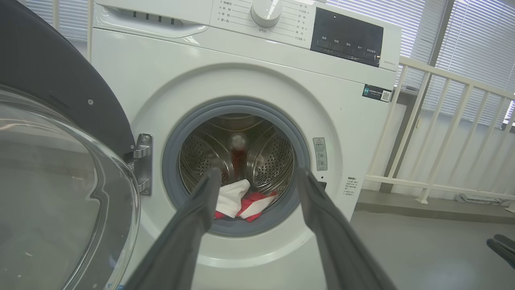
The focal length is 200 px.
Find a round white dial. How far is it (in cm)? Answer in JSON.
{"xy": [265, 12], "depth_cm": 33.9}
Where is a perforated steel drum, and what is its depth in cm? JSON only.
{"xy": [265, 157], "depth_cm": 80.4}
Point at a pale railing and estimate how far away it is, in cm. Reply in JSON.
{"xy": [451, 130], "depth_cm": 140.2}
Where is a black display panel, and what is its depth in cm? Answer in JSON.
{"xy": [348, 36], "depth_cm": 38.0}
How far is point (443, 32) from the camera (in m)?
1.26
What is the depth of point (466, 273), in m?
0.93
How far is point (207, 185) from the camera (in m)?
0.09
